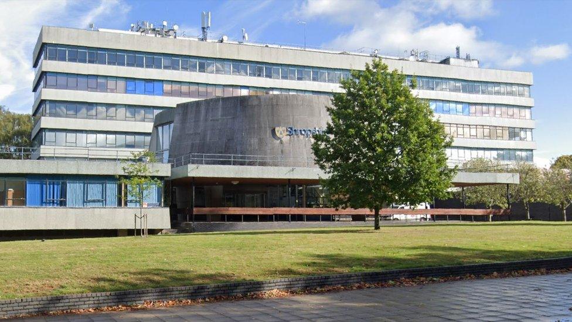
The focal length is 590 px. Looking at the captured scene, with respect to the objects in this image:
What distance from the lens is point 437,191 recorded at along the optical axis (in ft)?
109

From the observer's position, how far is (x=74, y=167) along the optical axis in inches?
1556

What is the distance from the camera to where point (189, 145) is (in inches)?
1923

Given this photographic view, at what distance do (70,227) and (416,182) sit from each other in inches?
883

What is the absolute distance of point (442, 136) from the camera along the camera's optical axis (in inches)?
1396

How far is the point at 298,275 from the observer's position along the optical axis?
15625 mm

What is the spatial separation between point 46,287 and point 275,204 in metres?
37.1

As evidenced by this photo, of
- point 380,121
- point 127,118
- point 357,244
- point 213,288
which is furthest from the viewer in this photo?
point 127,118

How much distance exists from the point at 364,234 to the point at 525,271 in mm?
12134

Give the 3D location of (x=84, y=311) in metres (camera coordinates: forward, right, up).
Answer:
(12.43, -4.25, -3.17)

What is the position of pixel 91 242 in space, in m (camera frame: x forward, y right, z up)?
(25.31, -8.38, -3.50)

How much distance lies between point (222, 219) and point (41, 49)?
38.1 metres

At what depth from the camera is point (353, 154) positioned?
33.5 m

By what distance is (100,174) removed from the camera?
1587 inches

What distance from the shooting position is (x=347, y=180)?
32.9 meters

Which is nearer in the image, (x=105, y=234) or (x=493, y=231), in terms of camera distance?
(x=493, y=231)

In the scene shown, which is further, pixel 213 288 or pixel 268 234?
pixel 268 234

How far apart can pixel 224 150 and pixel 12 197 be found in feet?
52.4

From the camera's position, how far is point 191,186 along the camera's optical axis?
5091 cm

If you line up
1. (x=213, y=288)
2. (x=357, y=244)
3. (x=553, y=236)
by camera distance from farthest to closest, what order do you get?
1. (x=553, y=236)
2. (x=357, y=244)
3. (x=213, y=288)

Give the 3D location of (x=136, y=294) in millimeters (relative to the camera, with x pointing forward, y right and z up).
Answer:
(12961, -3297, -2942)

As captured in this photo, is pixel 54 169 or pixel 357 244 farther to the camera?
pixel 54 169

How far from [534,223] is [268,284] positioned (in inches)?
1300
